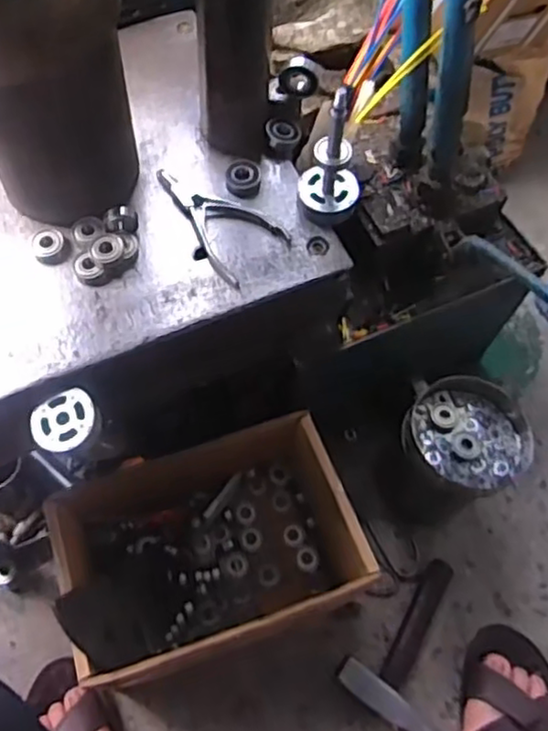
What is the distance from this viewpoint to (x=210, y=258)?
1.922 ft

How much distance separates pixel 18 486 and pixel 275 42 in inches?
26.06

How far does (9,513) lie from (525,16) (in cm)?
103.2

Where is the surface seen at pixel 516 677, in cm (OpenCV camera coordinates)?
(26.5, 34.4, 88.4)

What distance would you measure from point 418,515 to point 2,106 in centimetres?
74.8

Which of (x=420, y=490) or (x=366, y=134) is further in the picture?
(x=420, y=490)

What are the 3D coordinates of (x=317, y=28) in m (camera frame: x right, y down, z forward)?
(0.049, -0.404, 0.772)

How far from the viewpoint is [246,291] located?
0.582 m

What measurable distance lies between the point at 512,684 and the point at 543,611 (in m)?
0.119

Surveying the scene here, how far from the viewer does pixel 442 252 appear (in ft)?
2.440

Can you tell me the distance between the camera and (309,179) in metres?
0.609

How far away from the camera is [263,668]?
2.919 ft

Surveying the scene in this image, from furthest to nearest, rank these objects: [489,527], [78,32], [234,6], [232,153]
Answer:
[489,527] > [232,153] > [234,6] > [78,32]

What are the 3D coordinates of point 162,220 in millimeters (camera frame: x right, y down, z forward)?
(-107, -137, 608)

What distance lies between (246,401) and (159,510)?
0.191 m

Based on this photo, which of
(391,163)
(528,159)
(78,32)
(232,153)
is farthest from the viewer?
(528,159)

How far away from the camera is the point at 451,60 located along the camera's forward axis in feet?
1.936

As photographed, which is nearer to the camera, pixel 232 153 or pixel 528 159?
pixel 232 153

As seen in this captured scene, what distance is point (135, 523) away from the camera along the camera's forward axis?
0.882 m

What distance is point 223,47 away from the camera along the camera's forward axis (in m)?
0.535

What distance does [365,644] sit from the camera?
0.909 m

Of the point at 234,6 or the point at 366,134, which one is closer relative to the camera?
the point at 234,6

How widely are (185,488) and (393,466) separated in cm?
28.8
